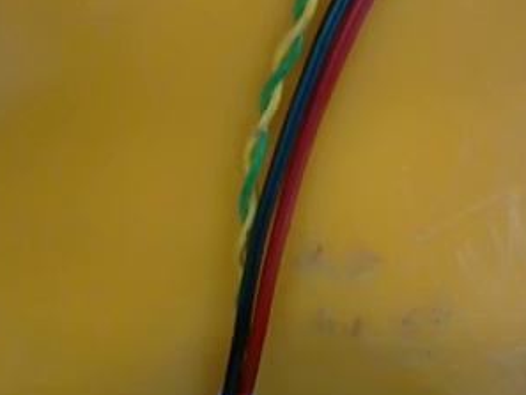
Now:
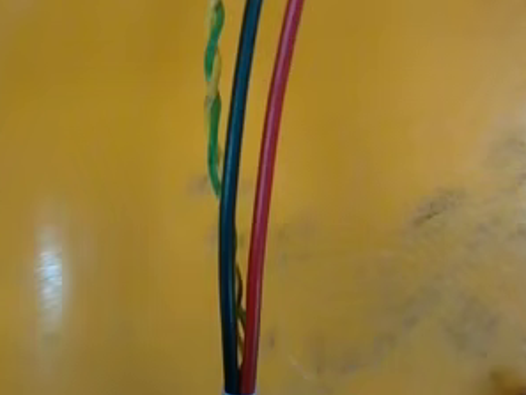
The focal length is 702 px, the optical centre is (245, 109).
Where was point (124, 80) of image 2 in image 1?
[224, 123]
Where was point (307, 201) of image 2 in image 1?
[443, 282]
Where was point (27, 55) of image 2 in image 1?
[102, 88]
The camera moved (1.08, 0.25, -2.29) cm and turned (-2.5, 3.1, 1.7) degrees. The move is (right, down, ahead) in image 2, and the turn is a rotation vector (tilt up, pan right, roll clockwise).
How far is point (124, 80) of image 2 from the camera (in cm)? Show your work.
In image 1: (224, 123)
Lens distortion: small
Corrected for the turn = (224, 123) rotated by (2.5, -3.1, -1.7) degrees = (186, 94)
Parallax in x = 186 - 124 = 62 px
Pixels from centre = 186 - 245 = -59 px
Depth = (focal length × move right - pixels from centre × move ahead) / parallax = (702 × 1.08 - (-59) × (-2.29)) / 62 = (758.16 - 135.11) / 62 = 623.05 / 62 = 10.0 cm
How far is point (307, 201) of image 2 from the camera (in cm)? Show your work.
In image 1: (443, 282)
Lens distortion: small
Corrected for the turn = (443, 282) rotated by (2.5, -3.1, -1.7) degrees = (405, 242)
Parallax in x = 405 - 307 = 98 px
Pixels from centre = 405 - 245 = 160 px
Depth = (focal length × move right - pixels from centre × move ahead) / parallax = (702 × 1.08 - 160 × (-2.29)) / 98 = (758.16 - (-366.4)) / 98 = 1124.56 / 98 = 11.5 cm
